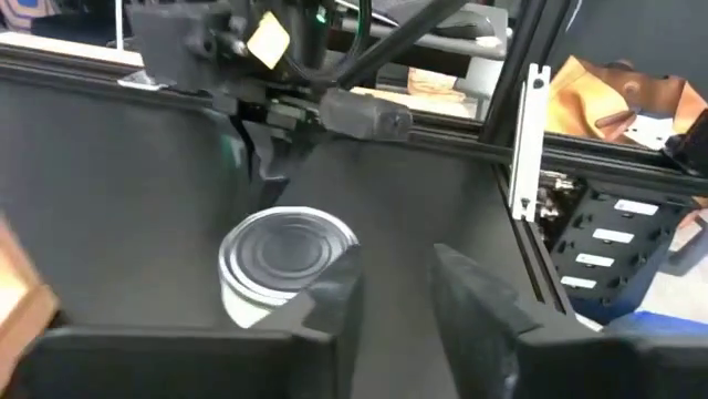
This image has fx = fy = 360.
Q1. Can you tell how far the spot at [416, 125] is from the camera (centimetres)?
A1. Estimated at 43.6 centimetres.

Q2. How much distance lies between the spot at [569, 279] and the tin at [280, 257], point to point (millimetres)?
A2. Roughly 426 millimetres in a straight line.

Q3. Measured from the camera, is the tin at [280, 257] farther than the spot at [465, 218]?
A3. nope

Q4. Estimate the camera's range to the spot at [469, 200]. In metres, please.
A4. Roughly 0.348 metres.

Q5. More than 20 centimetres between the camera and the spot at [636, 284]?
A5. yep

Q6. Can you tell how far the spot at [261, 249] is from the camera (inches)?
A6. It's 8.2 inches away.

